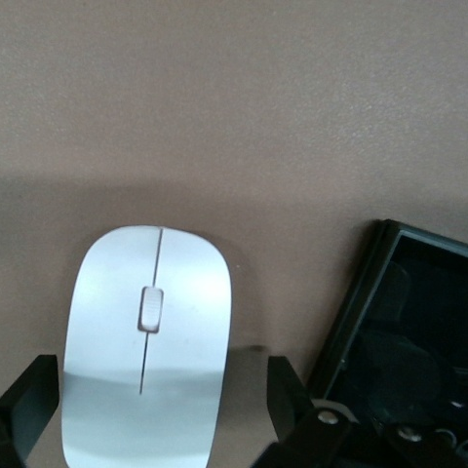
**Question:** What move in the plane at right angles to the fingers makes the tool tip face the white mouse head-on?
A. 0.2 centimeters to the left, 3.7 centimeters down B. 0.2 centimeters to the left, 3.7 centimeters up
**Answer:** B

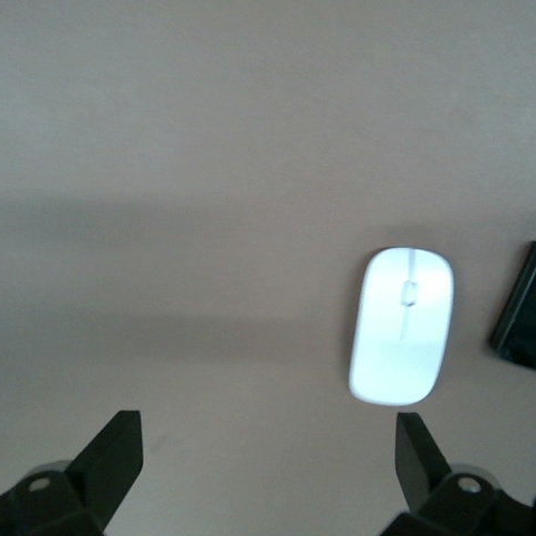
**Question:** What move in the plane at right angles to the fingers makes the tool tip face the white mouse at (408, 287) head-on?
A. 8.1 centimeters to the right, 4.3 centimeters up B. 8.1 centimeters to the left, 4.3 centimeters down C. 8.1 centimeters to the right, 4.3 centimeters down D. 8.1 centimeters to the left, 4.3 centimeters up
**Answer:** A

